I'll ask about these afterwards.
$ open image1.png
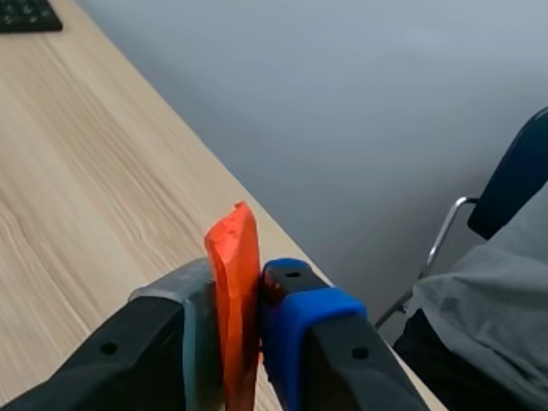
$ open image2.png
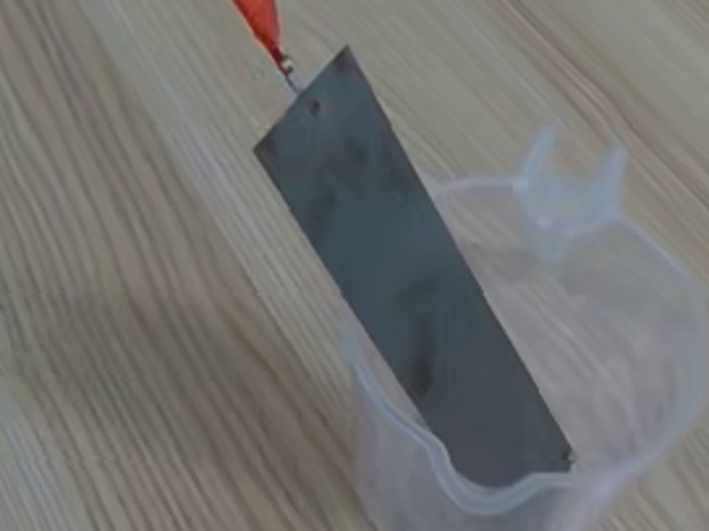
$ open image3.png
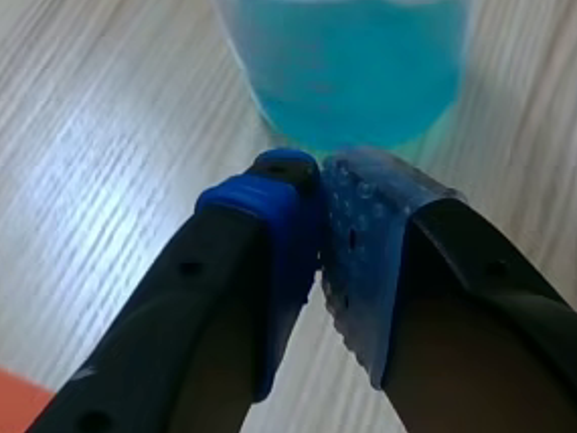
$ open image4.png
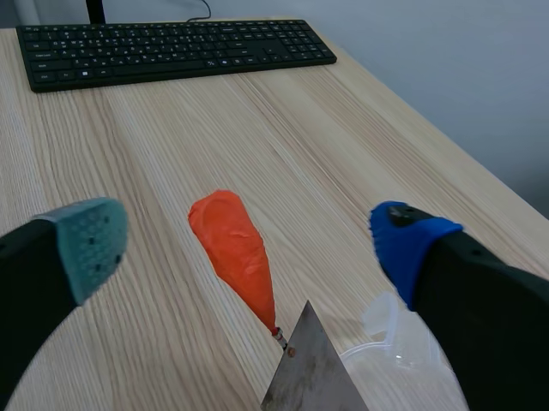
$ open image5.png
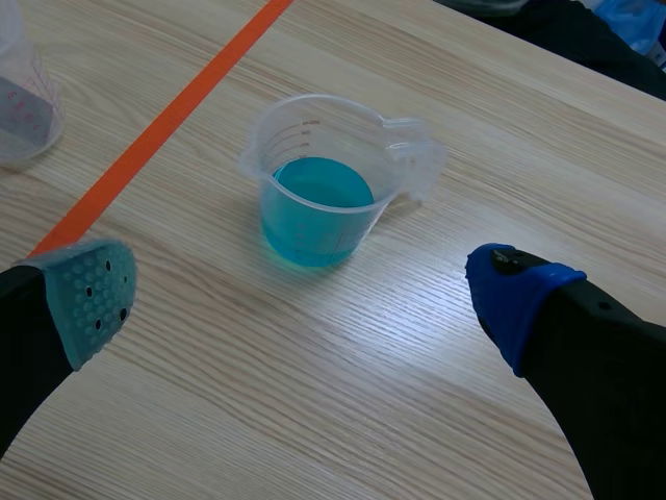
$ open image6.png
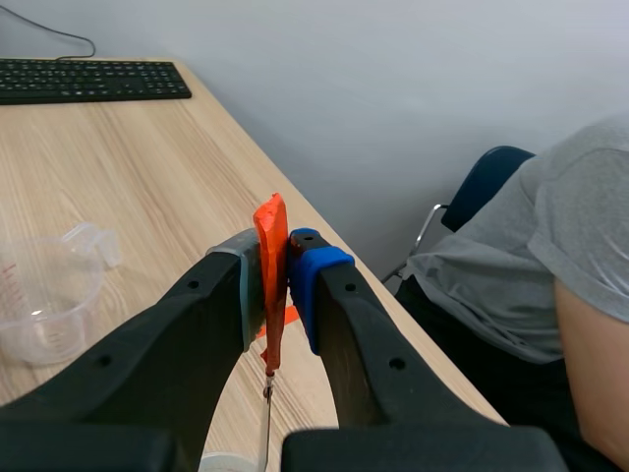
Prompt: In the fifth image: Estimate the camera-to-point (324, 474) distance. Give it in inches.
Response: 9.6 inches

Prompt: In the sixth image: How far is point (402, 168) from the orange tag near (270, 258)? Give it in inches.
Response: 34.9 inches

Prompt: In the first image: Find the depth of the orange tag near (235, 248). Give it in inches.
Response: 4.3 inches

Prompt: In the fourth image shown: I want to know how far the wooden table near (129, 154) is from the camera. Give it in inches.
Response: 12.7 inches

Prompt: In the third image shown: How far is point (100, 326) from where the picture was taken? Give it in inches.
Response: 9.8 inches

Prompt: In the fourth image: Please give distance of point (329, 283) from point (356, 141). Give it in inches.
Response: 8.0 inches

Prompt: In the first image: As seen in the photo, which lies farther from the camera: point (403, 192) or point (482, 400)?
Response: point (403, 192)

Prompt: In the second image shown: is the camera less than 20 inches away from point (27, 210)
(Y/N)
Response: Y

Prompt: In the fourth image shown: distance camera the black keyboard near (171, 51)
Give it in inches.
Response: 16.7 inches

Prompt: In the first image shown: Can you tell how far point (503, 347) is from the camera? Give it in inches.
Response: 27.7 inches

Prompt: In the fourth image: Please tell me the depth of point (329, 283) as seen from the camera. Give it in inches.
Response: 11.0 inches

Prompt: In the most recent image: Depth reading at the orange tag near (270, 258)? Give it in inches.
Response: 4.3 inches

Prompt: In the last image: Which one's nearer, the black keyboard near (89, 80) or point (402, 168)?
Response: the black keyboard near (89, 80)

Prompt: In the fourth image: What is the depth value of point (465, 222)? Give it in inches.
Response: 14.3 inches

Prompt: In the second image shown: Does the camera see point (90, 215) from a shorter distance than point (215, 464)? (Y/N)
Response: N

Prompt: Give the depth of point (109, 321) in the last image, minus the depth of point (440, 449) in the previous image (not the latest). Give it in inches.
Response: 5.3 inches

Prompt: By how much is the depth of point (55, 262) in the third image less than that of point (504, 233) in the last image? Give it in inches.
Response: 15.8 inches

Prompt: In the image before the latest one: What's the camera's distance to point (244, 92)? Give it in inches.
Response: 14.2 inches

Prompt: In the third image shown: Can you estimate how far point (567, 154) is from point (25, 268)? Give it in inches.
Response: 7.3 inches

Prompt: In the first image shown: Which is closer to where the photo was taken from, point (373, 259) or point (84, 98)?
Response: point (84, 98)

